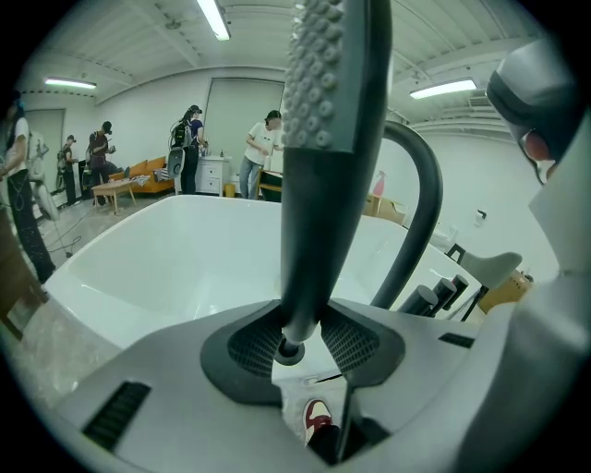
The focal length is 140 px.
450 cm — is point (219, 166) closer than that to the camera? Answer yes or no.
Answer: Yes
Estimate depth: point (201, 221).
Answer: Approximately 66.6 cm
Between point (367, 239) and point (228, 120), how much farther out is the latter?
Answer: Approximately 122.0 cm
